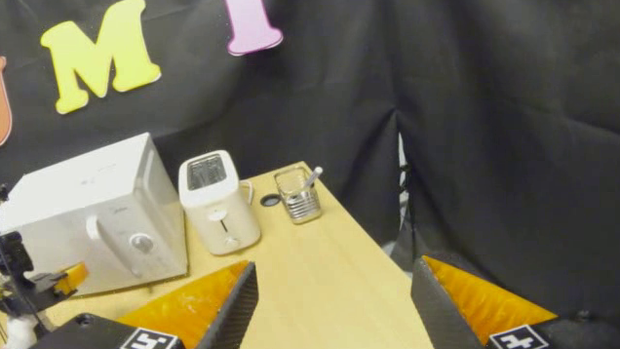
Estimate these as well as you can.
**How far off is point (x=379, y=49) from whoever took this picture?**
Its depth is about 91.9 centimeters.

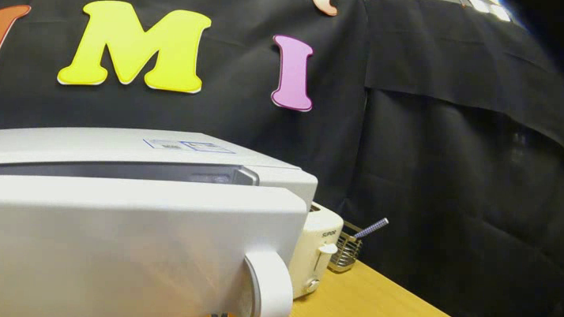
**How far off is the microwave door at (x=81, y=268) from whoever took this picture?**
Its depth is about 7.9 centimeters.

